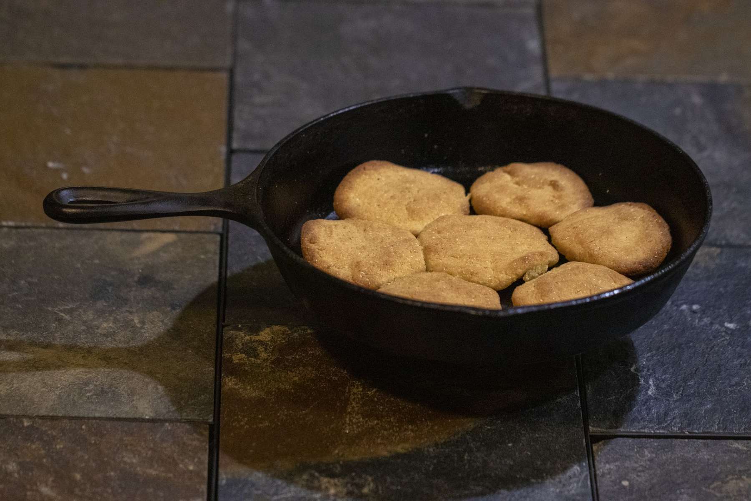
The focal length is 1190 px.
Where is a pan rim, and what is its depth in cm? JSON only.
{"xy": [499, 312], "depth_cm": 61.7}
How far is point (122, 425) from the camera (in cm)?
68.9
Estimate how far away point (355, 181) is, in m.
0.773
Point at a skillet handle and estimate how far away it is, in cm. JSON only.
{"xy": [153, 203], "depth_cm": 66.3}
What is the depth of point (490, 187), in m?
0.776
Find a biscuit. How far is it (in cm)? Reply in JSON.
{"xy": [487, 249], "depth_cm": 72.1}
